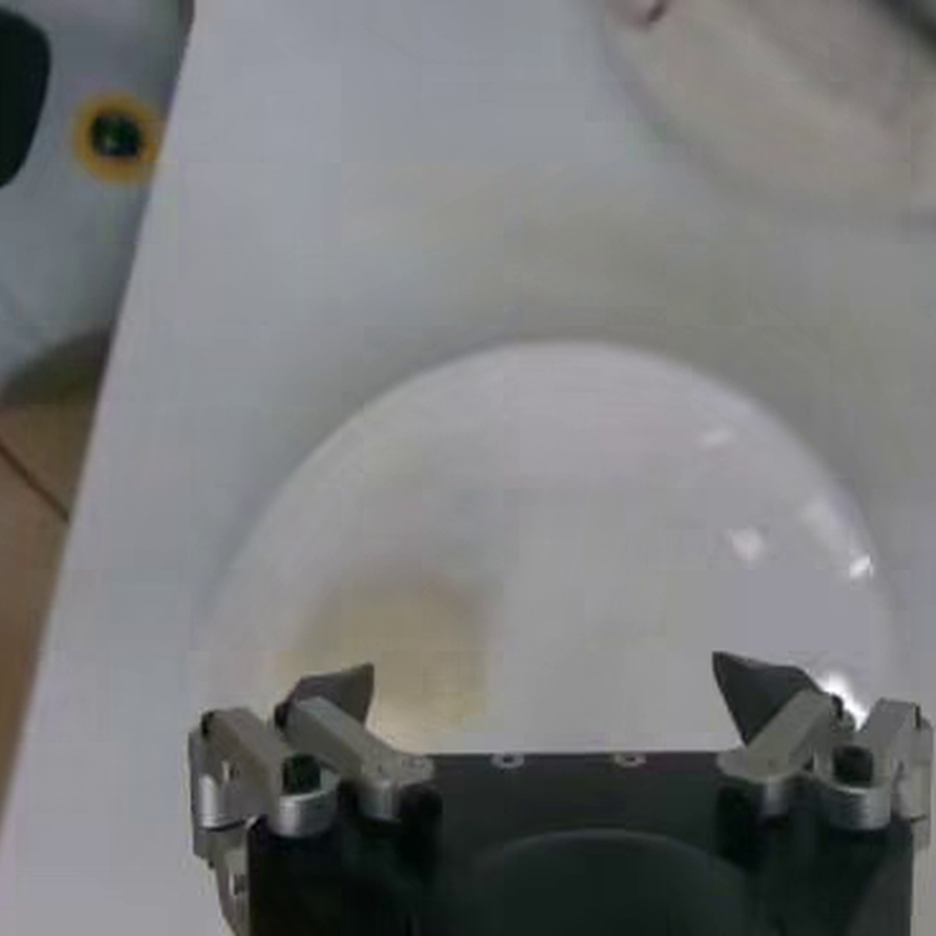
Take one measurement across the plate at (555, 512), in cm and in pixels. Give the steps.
Real size ≈ 28.2 cm
Edges: (242, 548), (871, 548)
Apparent size = 871 − 242 = 629 px
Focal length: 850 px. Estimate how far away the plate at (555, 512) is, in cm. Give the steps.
Depth = focal length × real size / apparent size = 850 × 28.2 / 629 = 38.1 cm
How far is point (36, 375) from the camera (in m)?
0.897
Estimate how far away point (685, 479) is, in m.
0.389
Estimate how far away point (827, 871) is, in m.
0.139
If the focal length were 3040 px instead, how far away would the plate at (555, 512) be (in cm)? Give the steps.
Depth = focal length × real size / apparent size = 3040 × 28.2 / 629 = 136.3 cm
